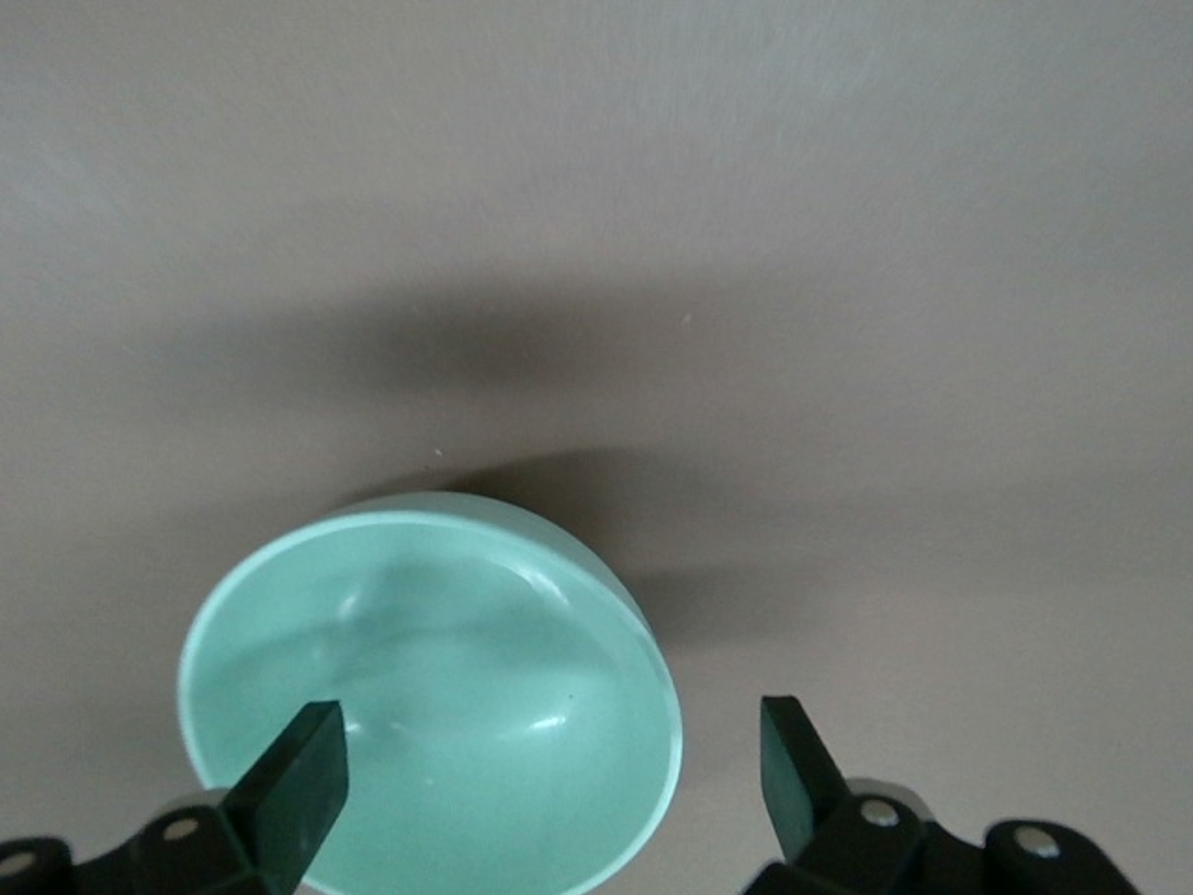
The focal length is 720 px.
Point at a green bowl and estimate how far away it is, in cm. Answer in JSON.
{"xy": [491, 662], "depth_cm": 23.5}
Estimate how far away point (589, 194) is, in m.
0.19
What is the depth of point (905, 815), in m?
0.10
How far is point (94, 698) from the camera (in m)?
0.26
